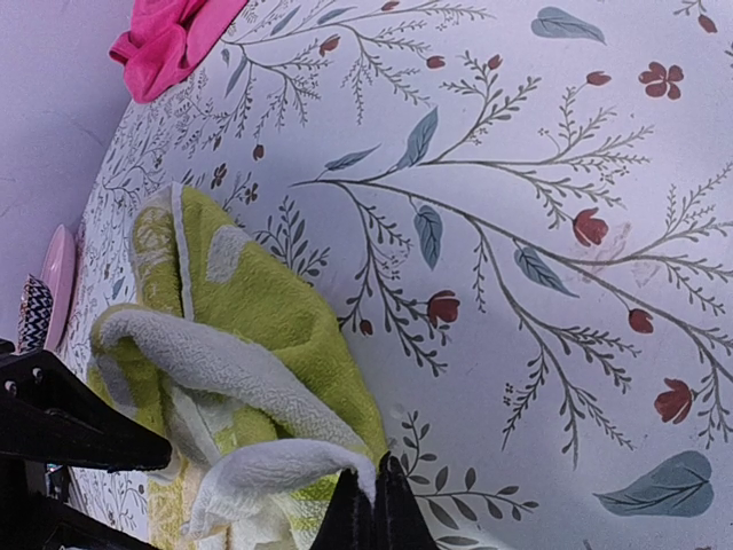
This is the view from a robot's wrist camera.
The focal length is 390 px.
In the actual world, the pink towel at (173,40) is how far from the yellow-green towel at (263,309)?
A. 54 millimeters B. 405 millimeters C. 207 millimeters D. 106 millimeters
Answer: B
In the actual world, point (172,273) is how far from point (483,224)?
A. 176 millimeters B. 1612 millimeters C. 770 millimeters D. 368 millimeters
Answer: A
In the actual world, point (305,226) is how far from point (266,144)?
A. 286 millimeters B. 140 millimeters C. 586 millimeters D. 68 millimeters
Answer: D
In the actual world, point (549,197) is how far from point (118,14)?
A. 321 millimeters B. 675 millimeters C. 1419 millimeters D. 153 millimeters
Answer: B
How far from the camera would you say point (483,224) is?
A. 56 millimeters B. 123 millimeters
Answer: B
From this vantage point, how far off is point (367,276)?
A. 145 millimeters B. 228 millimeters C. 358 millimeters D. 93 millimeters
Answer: A
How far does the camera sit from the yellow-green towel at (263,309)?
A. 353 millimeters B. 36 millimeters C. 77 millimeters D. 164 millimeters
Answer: D
